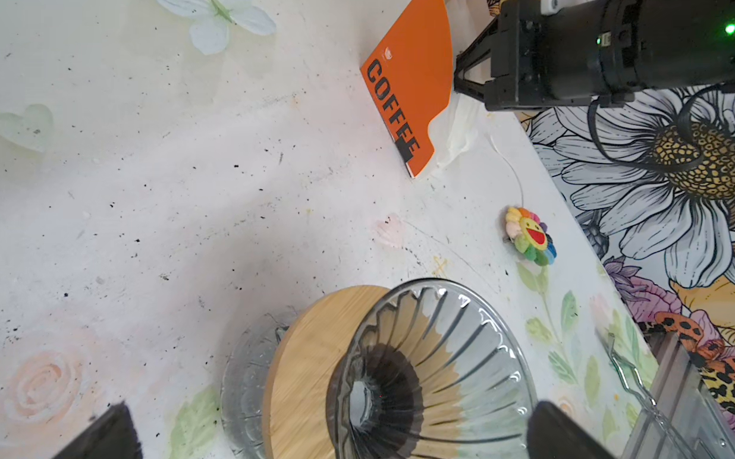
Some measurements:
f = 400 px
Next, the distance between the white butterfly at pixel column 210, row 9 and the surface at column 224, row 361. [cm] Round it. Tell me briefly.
29 centimeters or so.
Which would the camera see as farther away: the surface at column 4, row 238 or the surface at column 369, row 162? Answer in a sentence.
The surface at column 369, row 162 is further away.
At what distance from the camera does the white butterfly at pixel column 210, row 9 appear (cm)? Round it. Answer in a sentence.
The camera is 35 centimeters from the white butterfly at pixel column 210, row 9.
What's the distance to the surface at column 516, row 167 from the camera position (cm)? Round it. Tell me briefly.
Around 53 centimeters.
